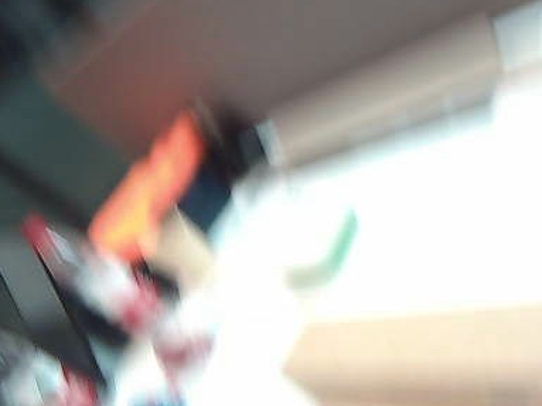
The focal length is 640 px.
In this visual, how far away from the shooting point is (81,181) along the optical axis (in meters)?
2.342

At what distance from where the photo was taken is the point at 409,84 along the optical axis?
800mm

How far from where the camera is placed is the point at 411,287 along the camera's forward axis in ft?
1.822

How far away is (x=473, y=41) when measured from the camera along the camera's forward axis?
714 mm

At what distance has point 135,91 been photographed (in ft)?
3.425

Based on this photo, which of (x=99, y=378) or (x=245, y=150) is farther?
(x=245, y=150)

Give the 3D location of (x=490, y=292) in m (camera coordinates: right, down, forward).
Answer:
(0.165, 0.067, 0.488)

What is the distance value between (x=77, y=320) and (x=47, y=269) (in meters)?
0.070

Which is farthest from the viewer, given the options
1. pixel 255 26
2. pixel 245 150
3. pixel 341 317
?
pixel 245 150

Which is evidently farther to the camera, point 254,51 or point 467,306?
point 254,51

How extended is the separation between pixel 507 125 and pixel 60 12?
179.0 centimetres

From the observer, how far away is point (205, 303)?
0.764 m

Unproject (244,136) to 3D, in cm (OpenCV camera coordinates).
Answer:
(-4.2, -10.3, 100.1)

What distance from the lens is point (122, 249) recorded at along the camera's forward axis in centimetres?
85.1

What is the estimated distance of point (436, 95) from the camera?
2.438ft

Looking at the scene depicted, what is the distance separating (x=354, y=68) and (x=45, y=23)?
1.575 meters

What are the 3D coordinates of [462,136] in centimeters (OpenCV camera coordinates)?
(19.2, -6.6, 65.5)

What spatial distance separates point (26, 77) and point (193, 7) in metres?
1.538

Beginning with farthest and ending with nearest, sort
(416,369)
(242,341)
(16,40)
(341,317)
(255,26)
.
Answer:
1. (16,40)
2. (255,26)
3. (242,341)
4. (341,317)
5. (416,369)

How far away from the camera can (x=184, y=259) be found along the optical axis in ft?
2.771

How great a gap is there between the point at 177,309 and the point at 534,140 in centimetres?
49.3

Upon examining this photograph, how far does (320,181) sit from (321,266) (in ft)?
0.416

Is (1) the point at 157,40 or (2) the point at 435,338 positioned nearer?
(2) the point at 435,338
